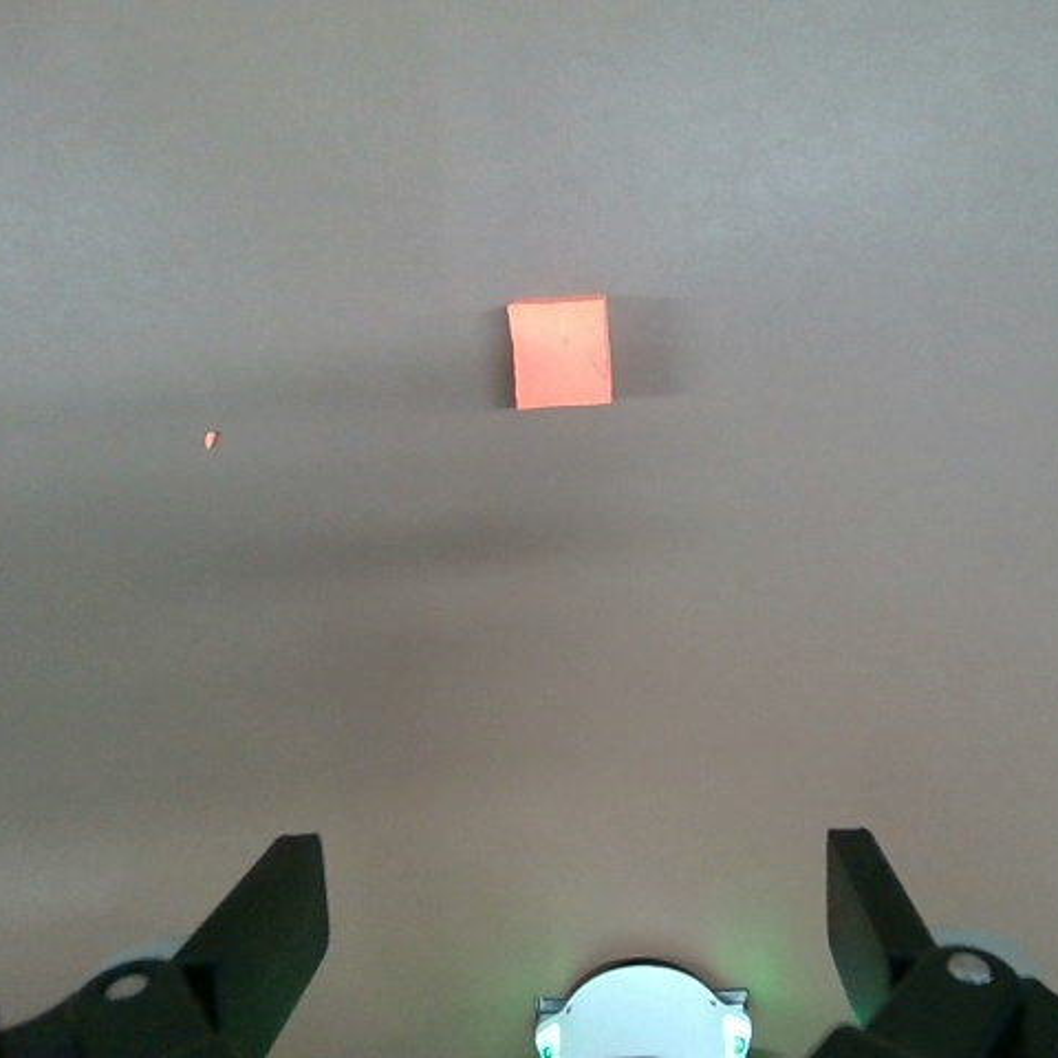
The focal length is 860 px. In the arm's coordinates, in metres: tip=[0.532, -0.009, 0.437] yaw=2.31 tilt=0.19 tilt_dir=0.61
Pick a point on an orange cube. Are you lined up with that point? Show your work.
Orange cube: at (560, 353)
Going straight down, the gripper lands at: (625, 423)
Error right in the image ≈ -0.036 m
Error up in the image ≈ 0.054 m
Image right, in the arm's axes = (cos(yaw), sin(yaw)) = (cos(2.31), sin(2.31)) = (-0.674, 0.739)
Image up, in the arm's axes = (-sin(yaw), cos(yaw)) = (-0.739, -0.674)
Move = error right · image right + error up · image up = -0.036 · (-0.674, 0.739) + 0.054 · (-0.739, -0.674) = (-0.016, -0.063) m
New position = tip + move = (0.532, -0.009) + (-0.016, -0.063) = (0.516, -0.072) m
Distance to move = √((-0.016)² + (-0.063)²) = 0.065 m
Lined up (within 0.02 m)? 0.065 ≥ 0.02, so no
